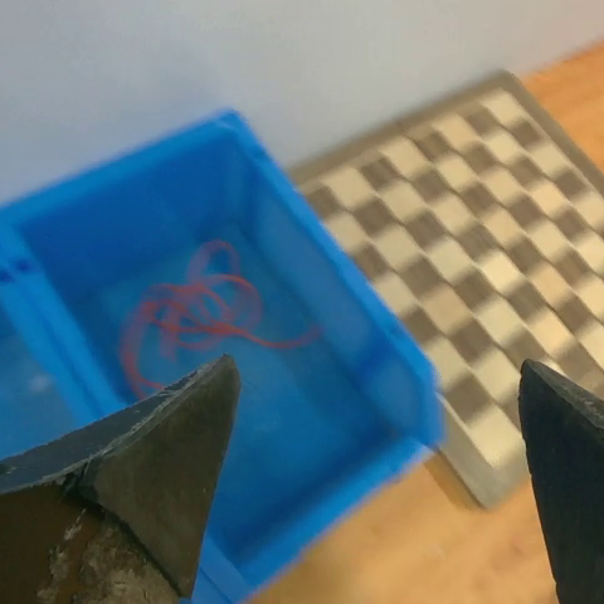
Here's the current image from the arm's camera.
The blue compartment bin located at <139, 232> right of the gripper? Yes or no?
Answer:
No.
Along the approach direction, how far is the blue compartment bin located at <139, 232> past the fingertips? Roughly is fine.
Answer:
Approximately 18cm.
